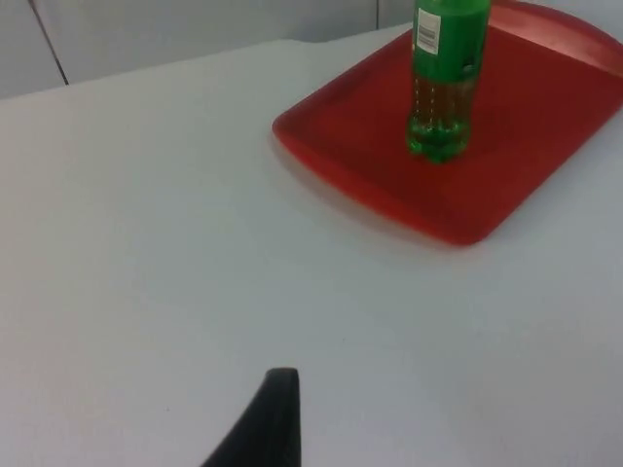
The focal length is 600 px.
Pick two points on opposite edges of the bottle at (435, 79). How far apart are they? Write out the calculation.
Physical size: about 5.5 cm
Edges: (413, 78), (476, 82)
Size in the image = sqrt((476 - 413)^2 + (82 - 78)^2) = 63 px
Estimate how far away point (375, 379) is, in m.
0.441
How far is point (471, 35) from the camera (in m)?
0.482
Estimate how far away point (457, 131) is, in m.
0.568
